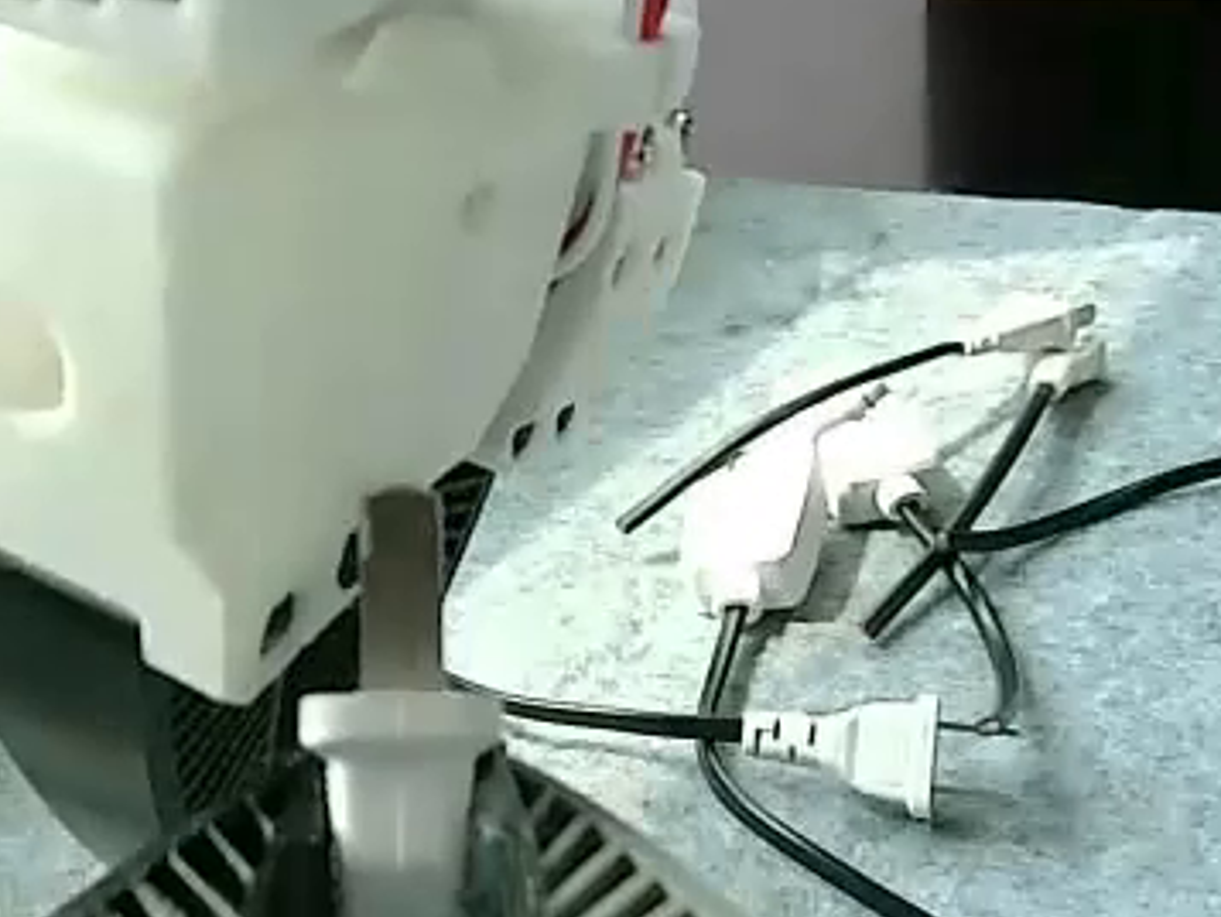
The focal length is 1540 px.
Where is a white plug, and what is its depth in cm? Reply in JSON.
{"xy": [877, 747], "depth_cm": 31.0}
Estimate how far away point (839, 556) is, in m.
0.39
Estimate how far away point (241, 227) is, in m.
0.11
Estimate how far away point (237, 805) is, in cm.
12.4
